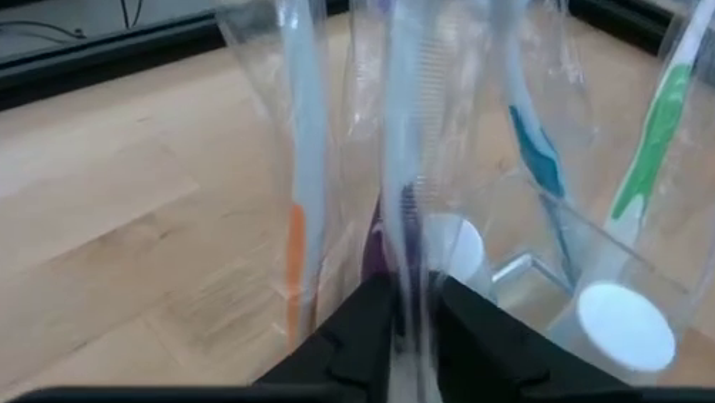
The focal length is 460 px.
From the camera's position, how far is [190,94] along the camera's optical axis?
0.941 feet

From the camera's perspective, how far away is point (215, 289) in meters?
0.20

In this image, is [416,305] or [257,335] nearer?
[416,305]

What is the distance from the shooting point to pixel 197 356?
0.18 m

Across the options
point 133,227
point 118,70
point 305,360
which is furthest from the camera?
point 118,70

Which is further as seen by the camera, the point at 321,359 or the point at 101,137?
the point at 101,137

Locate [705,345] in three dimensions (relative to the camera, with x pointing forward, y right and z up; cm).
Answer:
(21.3, 16.5, -6.8)

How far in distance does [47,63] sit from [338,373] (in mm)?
278

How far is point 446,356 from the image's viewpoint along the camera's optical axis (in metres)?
0.09

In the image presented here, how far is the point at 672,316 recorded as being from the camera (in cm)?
21.7

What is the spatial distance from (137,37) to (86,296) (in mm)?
176

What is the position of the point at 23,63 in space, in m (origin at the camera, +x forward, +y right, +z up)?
(0.256, -0.185, 0.076)

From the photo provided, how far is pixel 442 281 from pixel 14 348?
0.544 ft

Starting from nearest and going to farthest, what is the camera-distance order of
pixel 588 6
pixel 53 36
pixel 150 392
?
pixel 150 392 → pixel 588 6 → pixel 53 36

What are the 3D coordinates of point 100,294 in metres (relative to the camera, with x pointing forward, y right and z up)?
(0.189, -0.106, -0.038)

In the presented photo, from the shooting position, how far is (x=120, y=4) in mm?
2027

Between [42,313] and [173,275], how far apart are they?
1.95 inches

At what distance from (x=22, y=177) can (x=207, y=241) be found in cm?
9.9

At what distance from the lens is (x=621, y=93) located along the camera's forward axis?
1.206 feet

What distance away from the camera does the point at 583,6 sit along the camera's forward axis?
45.2cm

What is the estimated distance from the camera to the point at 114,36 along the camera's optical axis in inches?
11.24

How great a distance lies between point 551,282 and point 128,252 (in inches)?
7.45

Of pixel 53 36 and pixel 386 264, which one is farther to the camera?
pixel 53 36
